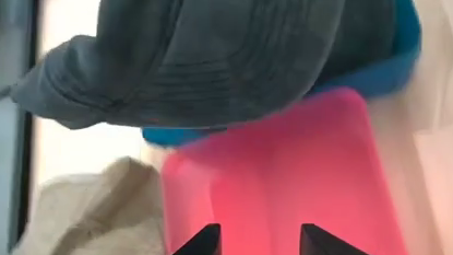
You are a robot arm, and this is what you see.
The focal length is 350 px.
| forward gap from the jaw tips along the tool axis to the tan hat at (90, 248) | 23.4 cm |
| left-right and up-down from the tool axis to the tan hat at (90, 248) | 16.1 cm left, 14.3 cm down |
